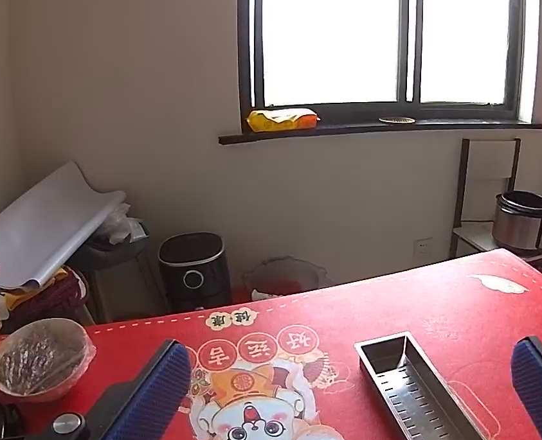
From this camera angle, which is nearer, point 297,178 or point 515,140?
point 297,178

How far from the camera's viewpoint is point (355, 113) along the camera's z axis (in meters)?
1.544

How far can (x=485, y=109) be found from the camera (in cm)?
168.6

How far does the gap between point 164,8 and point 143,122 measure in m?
0.400

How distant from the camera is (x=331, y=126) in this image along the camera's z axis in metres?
1.454

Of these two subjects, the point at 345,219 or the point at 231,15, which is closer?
the point at 231,15

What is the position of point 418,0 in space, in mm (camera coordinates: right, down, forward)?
(579, -938, 1407)

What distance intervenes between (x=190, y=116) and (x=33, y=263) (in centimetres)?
72.7

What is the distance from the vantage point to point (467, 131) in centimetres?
155.8

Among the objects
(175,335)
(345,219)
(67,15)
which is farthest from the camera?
(345,219)

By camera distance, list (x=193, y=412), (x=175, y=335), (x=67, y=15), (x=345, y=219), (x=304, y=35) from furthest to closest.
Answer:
(x=345, y=219)
(x=304, y=35)
(x=67, y=15)
(x=175, y=335)
(x=193, y=412)

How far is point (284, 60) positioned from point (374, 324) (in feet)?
3.663

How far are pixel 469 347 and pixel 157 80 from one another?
1220 millimetres

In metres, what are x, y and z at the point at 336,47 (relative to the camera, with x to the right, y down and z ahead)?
(0.240, -0.690, 1.465)

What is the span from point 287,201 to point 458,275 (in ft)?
2.626

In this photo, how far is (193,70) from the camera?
4.220ft

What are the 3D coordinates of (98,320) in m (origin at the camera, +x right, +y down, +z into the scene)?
(-0.573, 0.316, 1.175)

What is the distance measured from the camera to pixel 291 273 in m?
1.528

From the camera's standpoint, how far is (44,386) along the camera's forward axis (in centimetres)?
50.2

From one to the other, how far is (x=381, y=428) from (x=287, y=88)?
1.295 m

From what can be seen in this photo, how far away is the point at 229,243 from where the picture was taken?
1.515 meters

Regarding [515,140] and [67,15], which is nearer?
[67,15]

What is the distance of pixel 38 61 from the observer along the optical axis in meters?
1.150
